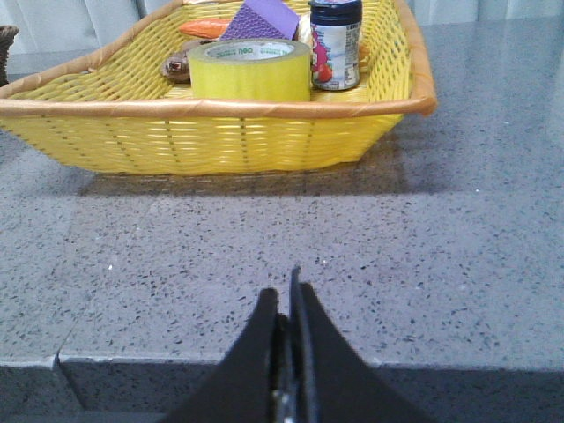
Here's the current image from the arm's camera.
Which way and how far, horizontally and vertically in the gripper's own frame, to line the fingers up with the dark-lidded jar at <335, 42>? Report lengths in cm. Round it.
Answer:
right 5 cm; up 7 cm
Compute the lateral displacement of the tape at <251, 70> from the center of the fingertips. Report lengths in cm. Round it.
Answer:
left 3 cm
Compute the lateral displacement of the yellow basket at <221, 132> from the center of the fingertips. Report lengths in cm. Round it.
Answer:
left 4 cm
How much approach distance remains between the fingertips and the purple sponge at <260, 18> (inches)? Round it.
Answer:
around 15 in
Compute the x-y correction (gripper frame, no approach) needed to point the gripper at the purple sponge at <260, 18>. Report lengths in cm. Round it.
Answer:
left 2 cm; up 9 cm
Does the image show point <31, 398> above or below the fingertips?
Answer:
below
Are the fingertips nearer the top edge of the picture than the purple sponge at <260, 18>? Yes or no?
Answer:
no
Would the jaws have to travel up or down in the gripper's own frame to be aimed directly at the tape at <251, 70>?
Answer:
up
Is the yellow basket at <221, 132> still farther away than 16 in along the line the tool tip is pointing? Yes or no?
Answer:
no
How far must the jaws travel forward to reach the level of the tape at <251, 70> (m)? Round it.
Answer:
around 0.27 m
